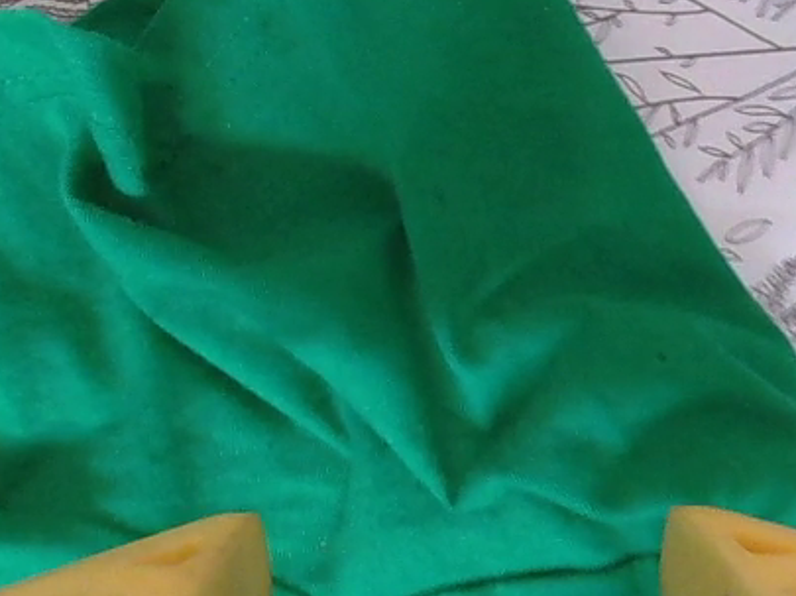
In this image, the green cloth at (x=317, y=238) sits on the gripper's left.
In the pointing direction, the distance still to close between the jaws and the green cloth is 70 millimetres.
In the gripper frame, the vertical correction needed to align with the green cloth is 10 millimetres up.
